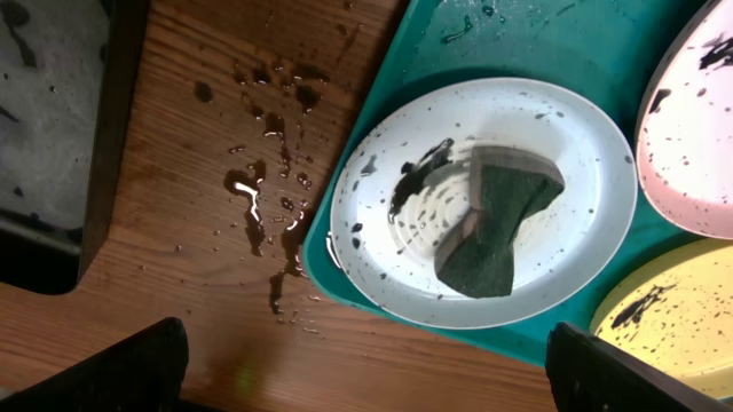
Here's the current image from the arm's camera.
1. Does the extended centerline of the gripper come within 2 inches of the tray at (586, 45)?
No
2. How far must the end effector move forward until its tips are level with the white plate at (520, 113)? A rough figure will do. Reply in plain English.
6 inches in the pointing direction.
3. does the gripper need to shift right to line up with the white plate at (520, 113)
Yes
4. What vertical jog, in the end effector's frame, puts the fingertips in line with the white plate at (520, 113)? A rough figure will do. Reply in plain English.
I'd say 1 inch up.
